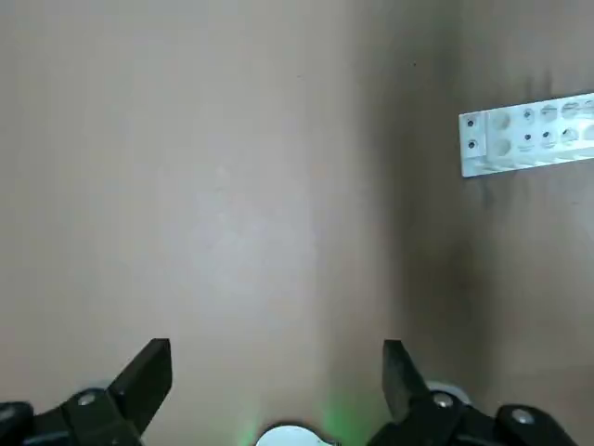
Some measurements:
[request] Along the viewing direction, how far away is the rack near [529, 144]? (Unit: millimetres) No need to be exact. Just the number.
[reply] 523
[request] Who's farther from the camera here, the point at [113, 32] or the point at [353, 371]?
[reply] point at [353, 371]
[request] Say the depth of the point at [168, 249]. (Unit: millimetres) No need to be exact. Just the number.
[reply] 633
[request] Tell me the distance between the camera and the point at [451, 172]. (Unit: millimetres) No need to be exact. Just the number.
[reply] 589
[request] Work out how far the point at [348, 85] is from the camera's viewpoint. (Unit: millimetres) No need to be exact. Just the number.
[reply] 561
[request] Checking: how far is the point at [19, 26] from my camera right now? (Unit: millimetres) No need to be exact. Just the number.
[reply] 556
